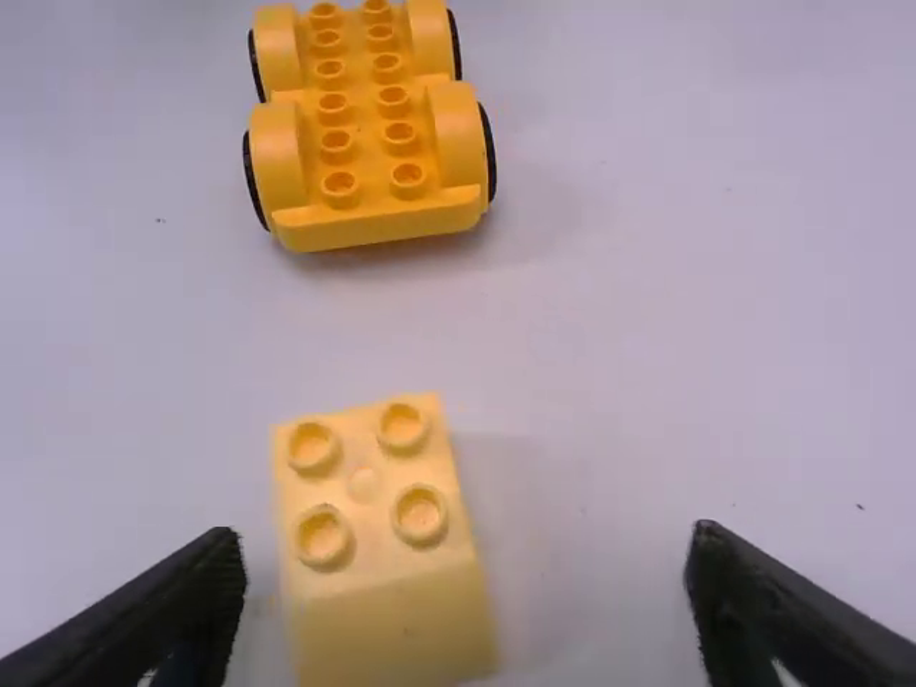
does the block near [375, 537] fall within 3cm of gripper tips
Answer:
Yes.
